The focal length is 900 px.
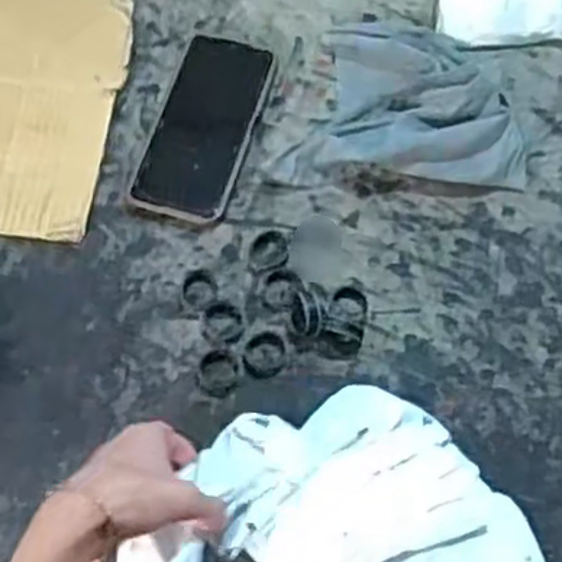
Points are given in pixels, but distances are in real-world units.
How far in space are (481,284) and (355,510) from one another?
0.207 meters

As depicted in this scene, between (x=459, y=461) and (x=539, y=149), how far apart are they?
272 millimetres

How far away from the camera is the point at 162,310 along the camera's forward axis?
2.284 ft

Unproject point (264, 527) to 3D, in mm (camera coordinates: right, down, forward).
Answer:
(-11, 158, 577)

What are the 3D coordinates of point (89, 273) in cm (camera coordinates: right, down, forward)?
(-14.9, -0.6, 71.4)

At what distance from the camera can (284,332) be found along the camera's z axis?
0.678 metres

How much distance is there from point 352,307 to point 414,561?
0.194 meters

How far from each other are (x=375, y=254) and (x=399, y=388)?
0.107 metres

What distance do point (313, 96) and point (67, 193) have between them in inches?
8.46

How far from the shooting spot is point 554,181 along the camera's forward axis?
0.708m

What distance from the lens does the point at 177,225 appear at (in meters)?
0.718

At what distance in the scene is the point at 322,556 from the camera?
578 mm

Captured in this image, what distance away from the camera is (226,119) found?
73.3 centimetres

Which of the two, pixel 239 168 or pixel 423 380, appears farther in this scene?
pixel 239 168

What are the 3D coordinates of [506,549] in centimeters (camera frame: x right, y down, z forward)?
(14.5, 17.3, 57.2)

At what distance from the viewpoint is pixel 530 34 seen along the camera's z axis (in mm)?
735

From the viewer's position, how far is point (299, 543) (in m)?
0.579

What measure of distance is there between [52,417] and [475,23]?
0.460 meters

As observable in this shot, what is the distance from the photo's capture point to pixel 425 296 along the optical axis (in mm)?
685

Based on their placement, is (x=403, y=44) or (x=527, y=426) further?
(x=403, y=44)
